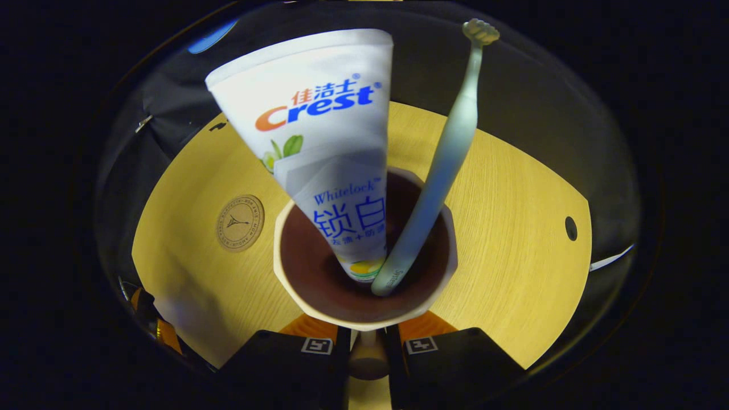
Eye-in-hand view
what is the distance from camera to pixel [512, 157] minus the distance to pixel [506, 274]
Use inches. 2.9
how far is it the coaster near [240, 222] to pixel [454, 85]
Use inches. 15.5
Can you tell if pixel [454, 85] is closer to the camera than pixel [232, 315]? No
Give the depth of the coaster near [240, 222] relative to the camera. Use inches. 8.1
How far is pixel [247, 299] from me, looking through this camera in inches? 6.3
